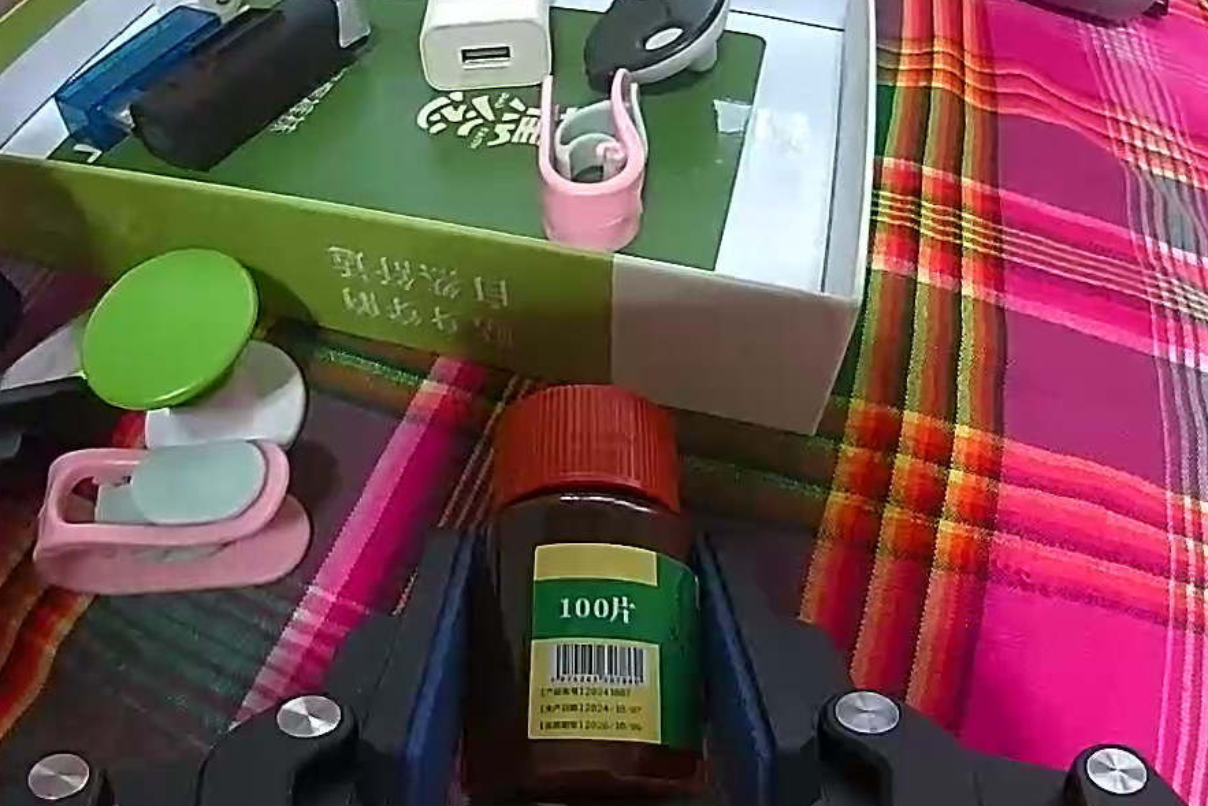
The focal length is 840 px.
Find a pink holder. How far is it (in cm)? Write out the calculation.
Position in the image: (599, 138)
Edges: (539, 160), (646, 160)
Apparent size = 646 - 539 = 107 px
True size ≈ 2.1 cm
Distance = focal length · true size / apparent size = 840 · 2.1 / 107 = 16.5 cm
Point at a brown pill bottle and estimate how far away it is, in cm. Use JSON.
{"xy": [584, 652], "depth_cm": 9.3}
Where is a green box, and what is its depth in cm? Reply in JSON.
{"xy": [744, 335], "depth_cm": 12.7}
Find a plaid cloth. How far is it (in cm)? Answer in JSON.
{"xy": [1163, 465], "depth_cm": 13.6}
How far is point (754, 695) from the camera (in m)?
0.082
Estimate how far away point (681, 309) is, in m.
0.127
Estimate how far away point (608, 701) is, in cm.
9.0
